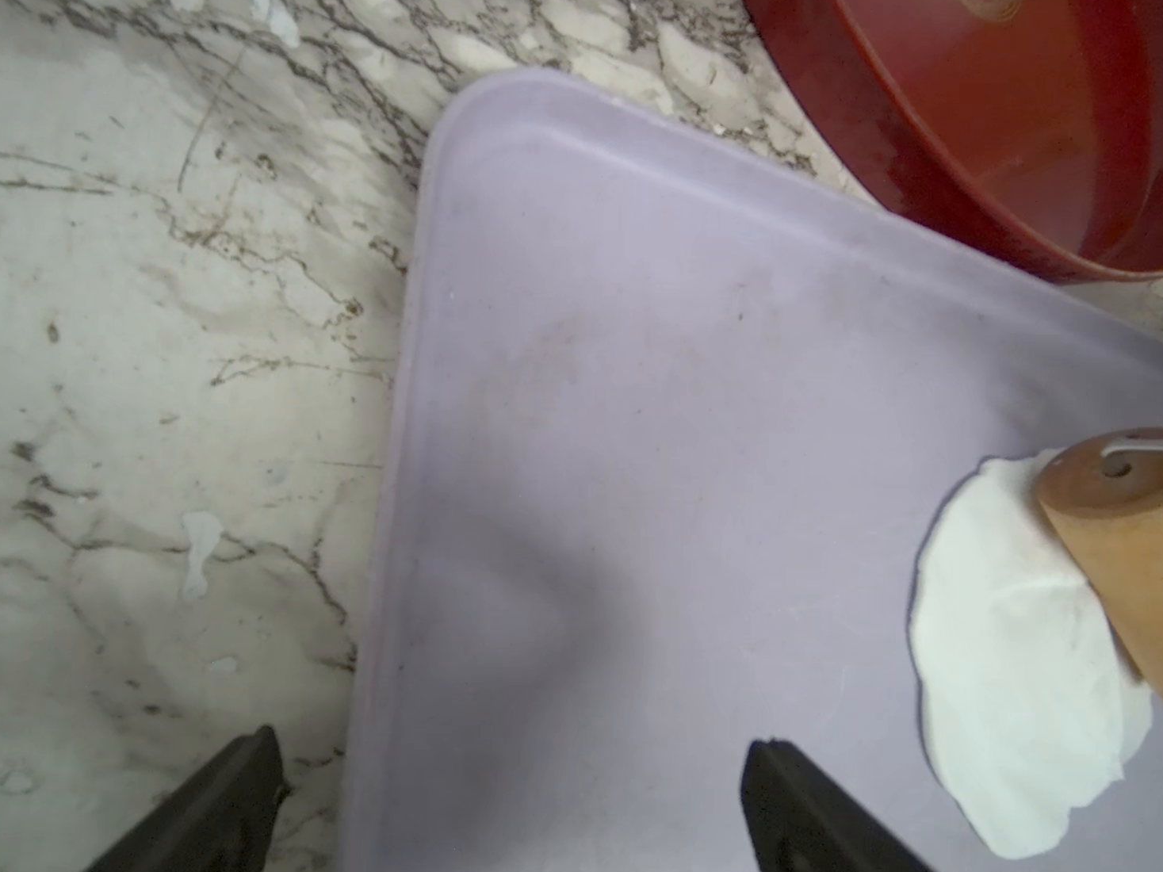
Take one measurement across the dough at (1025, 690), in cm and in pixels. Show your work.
Physical size ≈ 10.1 cm
Endpoints: (951, 498), (1072, 808)
Apparent size = √((1072 - 951)² + (808 - 498)²) = 333 px
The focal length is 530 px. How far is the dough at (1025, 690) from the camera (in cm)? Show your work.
Depth = focal length × physical size / apparent size = 530 × 10.1 / 333 = 16.1 cm
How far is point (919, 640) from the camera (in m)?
0.157
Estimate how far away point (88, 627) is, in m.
0.096
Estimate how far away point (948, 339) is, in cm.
17.8
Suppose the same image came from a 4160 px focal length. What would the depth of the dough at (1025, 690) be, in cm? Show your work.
Depth = focal length × physical size / apparent size = 4160 × 10.1 / 333 = 126.2 cm
